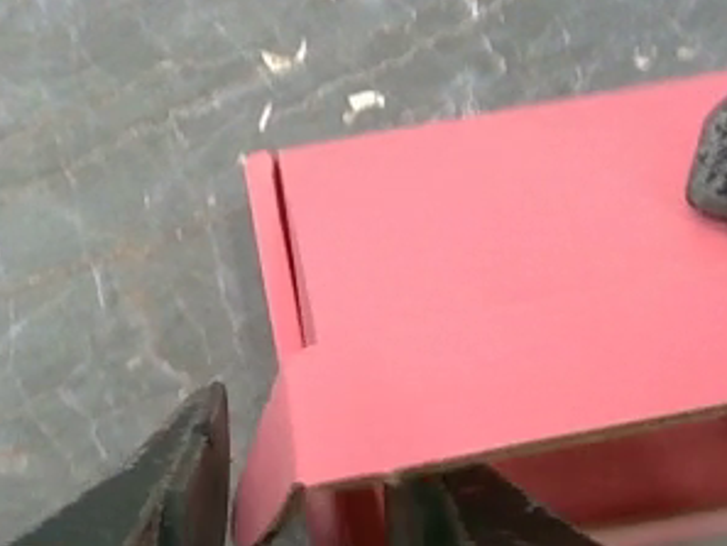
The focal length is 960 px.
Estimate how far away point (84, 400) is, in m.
0.184
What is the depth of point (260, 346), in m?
0.187
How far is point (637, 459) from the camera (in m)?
0.160
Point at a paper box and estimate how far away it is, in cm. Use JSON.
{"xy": [510, 224], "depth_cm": 13.8}
